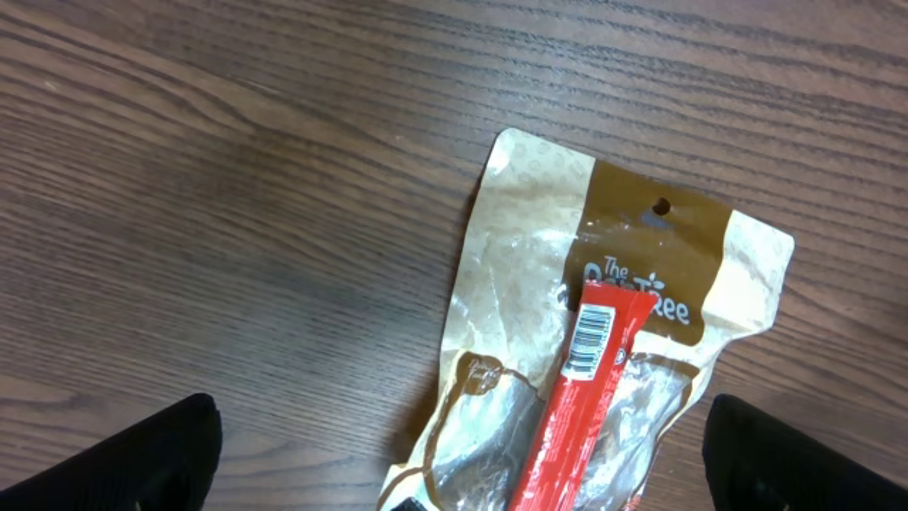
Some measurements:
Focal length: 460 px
What lateral offset separates the red pack near [616, 307] from the gripper's fingertips? [cm]

right: 6.5 centimetres

What is the depth gap between the gripper fingertips and the red pack near [616, 307], along the approach direction only? [cm]

8.7 centimetres

